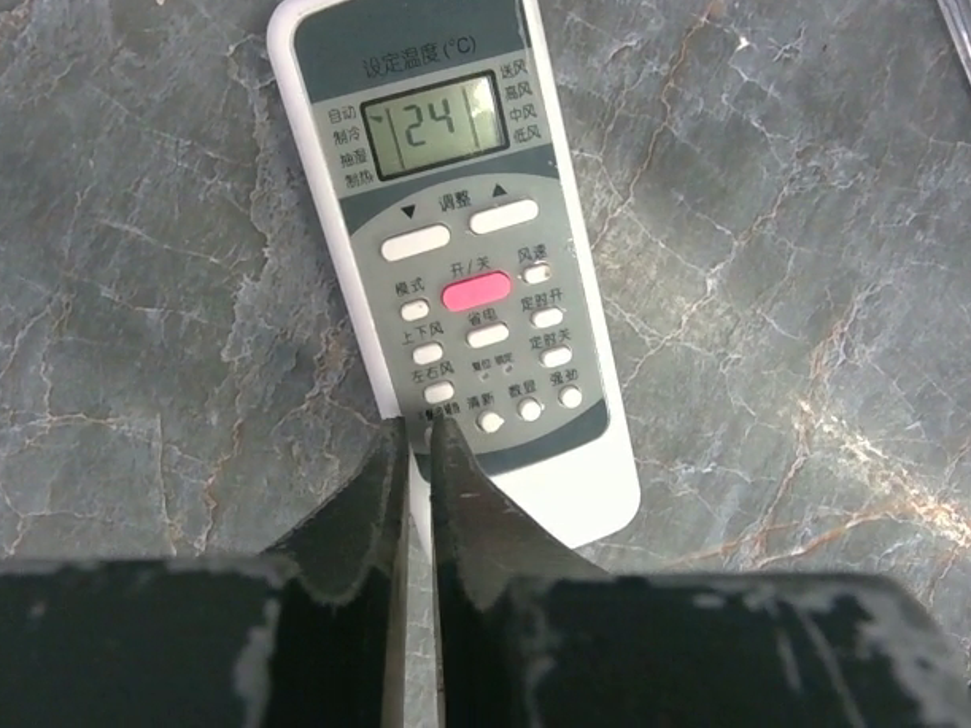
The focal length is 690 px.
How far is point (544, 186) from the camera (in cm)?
14.2
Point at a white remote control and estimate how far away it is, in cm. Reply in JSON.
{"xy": [406, 45], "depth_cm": 13.3}
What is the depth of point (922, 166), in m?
0.172
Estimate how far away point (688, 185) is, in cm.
16.4
